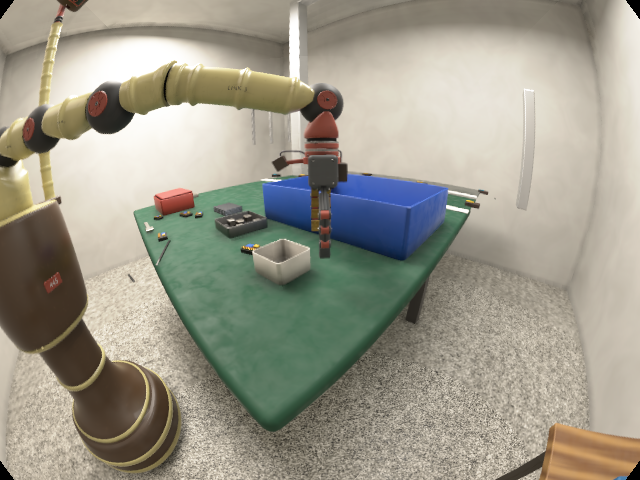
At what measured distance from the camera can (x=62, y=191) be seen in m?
1.26

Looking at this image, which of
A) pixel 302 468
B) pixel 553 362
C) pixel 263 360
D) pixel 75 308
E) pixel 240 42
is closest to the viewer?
pixel 263 360

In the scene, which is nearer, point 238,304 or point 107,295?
point 238,304

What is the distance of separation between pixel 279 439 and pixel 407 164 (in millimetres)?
2378

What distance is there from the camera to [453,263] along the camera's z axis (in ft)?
6.35

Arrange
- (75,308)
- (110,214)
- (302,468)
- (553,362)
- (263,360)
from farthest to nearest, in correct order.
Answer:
(110,214) > (553,362) > (302,468) > (75,308) > (263,360)

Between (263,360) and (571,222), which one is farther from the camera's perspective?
(571,222)

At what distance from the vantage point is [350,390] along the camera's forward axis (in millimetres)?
895

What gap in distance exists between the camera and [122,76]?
1.37 m

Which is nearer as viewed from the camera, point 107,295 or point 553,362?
point 553,362

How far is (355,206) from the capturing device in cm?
55.8

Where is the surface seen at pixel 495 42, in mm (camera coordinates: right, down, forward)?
(1529, -1721, 1093)

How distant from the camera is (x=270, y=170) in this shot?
321.0 centimetres

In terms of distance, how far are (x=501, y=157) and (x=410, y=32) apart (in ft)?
4.97

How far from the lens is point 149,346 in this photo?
1042 millimetres

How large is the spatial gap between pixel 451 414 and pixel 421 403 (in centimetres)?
15.3

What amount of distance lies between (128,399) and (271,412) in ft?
2.65

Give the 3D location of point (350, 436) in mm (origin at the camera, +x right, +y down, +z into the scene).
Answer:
(119, 764, 681)

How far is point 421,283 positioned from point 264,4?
291.5 cm

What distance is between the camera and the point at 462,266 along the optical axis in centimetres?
187.3

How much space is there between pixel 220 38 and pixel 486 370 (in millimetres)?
3996

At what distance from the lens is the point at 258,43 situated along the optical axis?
7.768 feet

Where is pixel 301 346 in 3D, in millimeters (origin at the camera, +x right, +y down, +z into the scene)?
(-25, 146, 298)
